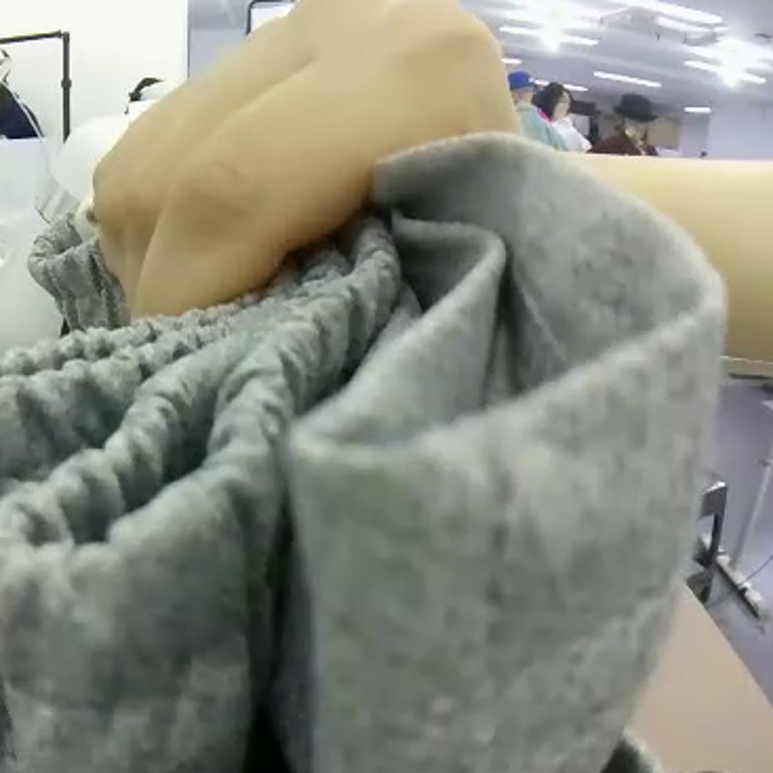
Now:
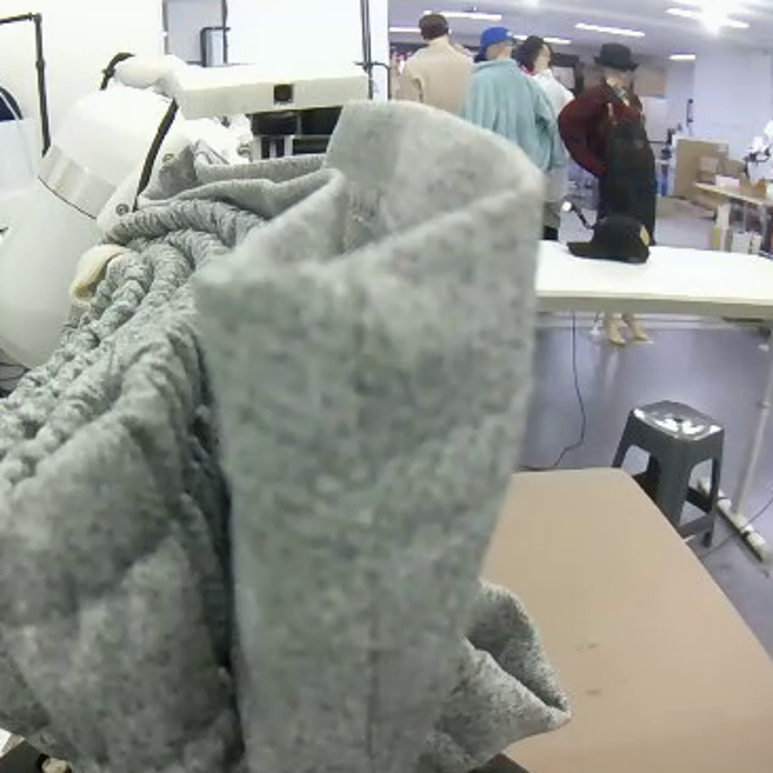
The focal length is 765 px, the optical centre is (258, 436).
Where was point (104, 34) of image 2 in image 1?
[132, 56]
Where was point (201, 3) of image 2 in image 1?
[225, 31]
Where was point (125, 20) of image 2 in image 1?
[152, 43]
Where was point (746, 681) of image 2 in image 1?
[757, 741]
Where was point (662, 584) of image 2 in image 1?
[676, 642]
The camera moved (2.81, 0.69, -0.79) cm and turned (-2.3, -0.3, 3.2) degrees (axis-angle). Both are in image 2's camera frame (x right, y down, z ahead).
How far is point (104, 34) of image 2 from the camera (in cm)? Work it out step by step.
Same point in image 1: (132, 56)
Lens distortion: too large to triangulate
Estimated depth ≈ 359.7 cm
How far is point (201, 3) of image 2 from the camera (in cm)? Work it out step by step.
Same point in image 1: (225, 31)
Lens distortion: too large to triangulate
Estimated depth ≈ 601.9 cm
